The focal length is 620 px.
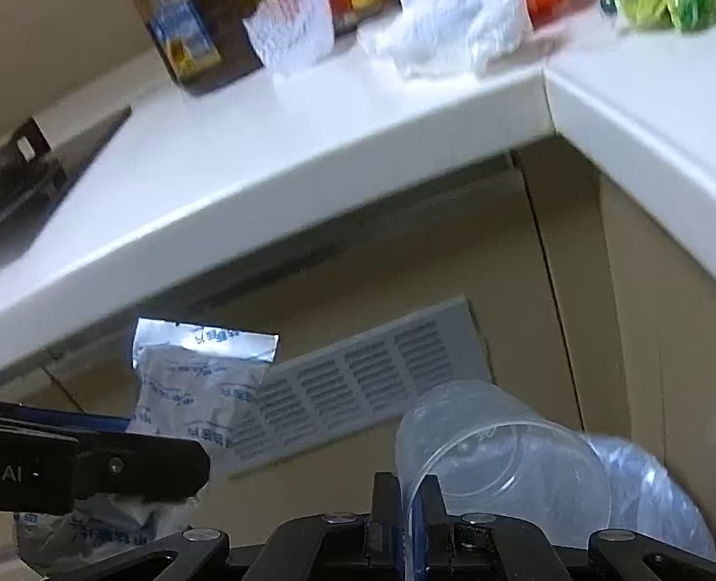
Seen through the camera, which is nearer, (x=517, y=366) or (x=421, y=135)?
(x=421, y=135)

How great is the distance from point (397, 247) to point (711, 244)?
0.225 metres

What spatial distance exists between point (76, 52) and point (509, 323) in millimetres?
758

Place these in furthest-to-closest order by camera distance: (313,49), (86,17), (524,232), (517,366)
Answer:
(86,17), (313,49), (517,366), (524,232)

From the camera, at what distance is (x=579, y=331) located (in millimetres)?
446

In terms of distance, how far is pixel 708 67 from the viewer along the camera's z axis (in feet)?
0.850

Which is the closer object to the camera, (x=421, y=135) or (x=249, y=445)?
(x=421, y=135)

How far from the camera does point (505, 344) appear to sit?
1.460 ft

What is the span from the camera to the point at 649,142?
0.218 m

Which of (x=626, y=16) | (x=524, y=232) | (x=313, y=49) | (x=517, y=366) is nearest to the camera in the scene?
(x=626, y=16)

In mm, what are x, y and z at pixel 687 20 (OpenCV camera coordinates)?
(182, -156, 297)

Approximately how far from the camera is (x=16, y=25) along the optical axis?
0.788 metres

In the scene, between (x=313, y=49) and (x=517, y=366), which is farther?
(x=313, y=49)

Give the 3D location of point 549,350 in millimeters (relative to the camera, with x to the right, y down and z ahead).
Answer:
(143, 44, 454)

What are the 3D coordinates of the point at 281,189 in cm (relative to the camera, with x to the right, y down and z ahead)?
(-4.2, -5.6, 34.3)

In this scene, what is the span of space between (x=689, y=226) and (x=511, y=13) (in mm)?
176

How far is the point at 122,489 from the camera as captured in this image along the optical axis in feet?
0.538

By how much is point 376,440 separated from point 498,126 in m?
0.263

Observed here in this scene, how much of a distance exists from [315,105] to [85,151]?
0.363 m

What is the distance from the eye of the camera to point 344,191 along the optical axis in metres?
0.348

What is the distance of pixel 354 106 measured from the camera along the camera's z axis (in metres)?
0.387

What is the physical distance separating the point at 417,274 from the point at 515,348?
0.101 m

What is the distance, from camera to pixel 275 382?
1.451ft
